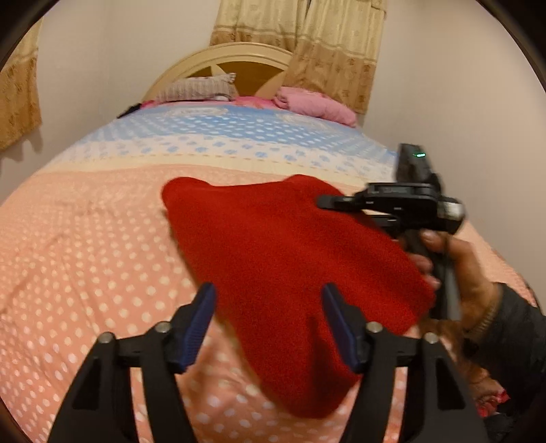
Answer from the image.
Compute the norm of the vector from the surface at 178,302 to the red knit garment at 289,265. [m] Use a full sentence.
A straight line from the surface at 178,302 to the red knit garment at 289,265 would be 0.110 metres long.

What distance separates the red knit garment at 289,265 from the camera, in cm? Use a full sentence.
The camera is separated from the red knit garment at 289,265 by 16.2 centimetres.

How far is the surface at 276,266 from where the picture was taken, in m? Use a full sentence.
From the viewpoint of this photo, the surface at 276,266 is 0.160 metres away.

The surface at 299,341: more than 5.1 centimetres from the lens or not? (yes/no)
Yes.

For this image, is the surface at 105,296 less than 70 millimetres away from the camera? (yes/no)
No.

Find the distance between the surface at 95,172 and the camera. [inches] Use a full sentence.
The surface at 95,172 has a depth from the camera of 13.3 inches.

